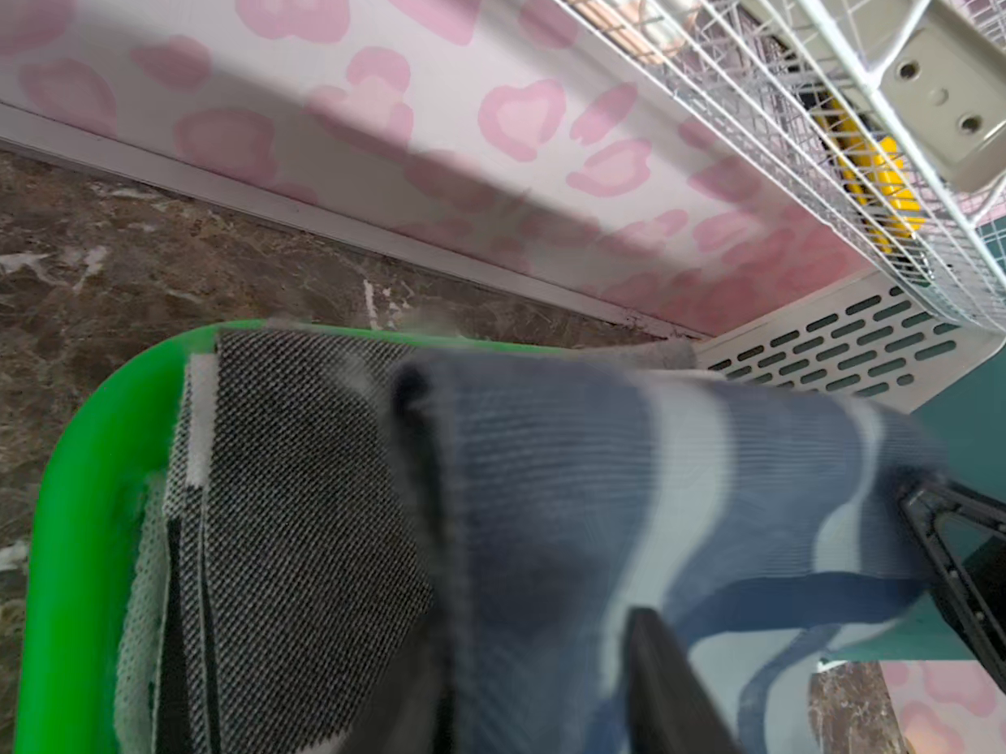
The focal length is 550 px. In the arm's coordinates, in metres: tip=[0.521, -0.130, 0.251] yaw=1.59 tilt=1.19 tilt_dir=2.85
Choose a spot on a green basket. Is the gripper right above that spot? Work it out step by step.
Green basket: pixel (112, 452)
Going straight down, the gripper lands at: (326, 677)
Gap right in the image ~ -0.073 m
Gap up in the image ~ 0.056 m
Image right, in the arm's axes = (cos(yaw), sin(yaw)) = (cos(1.59), sin(1.59)) = (-0.019, 1.000)
Image up, in the arm's axes = (-sin(yaw), cos(yaw)) = (-1.000, -0.019)
Move = gap right * image right + gap up * image up = -0.073 * (-0.019, 1.000) + 0.056 * (-1.000, -0.019) = (-0.055, -0.074) m
Goal = tip + move = (0.521, -0.130) + (-0.055, -0.074) = (0.466, -0.204) m
Distance to move = sqrt((-0.055)**2 + (-0.074)**2) = 0.092 m
Lined up (within 0.02 m)? 0.092 >= 0.02, so no
